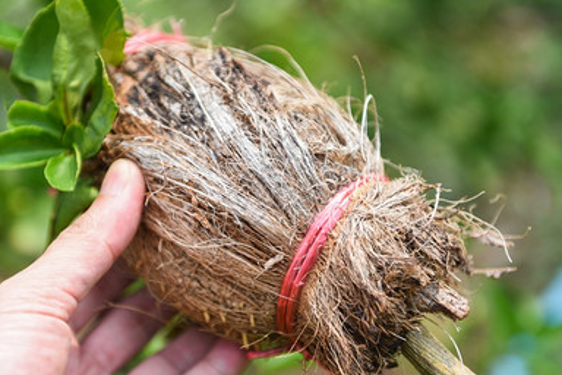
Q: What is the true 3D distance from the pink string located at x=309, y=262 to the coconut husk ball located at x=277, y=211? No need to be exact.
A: 2 cm
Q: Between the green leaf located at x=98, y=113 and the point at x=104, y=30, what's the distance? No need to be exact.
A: 3 cm
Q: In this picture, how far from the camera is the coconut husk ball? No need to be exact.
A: 38 cm
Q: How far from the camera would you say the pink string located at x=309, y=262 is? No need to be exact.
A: 38 cm
